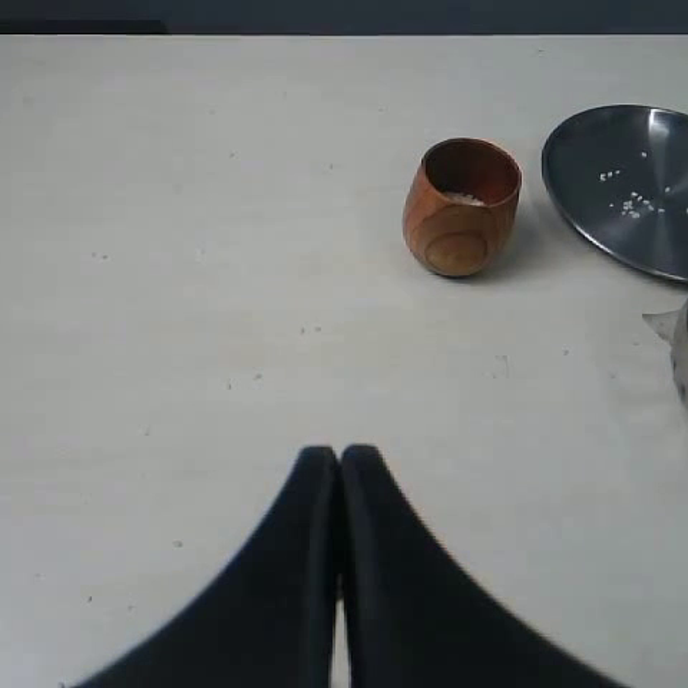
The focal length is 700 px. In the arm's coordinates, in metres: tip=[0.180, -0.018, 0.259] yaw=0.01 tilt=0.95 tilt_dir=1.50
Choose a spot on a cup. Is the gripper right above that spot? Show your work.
Cup: at (462, 222)
Going straight down, the gripper lands at: (271, 686)
Gap right in the picture ~ 0.108 m
Gap up in the picture ~ 0.257 m
Picture right, in the arm's axes = (cos(yaw), sin(yaw)) = (cos(0.01), sin(0.01)) = (1.000, 0.010)
Picture up, in the arm's axes = (-sin(yaw), cos(yaw)) = (-0.010, 1.000)
Move = gap right * picture right + gap up * picture up = 0.108 * (1.000, 0.010) + 0.257 * (-0.010, 1.000) = (0.105, 0.258) m
New position = tip + move = (0.180, -0.018) + (0.105, 0.258) = (0.285, 0.240) m
Distance to move = sqrt(0.105**2 + 0.258**2) = 0.279 m
Lined up (within 0.02 m)? 0.279 >= 0.02, so no
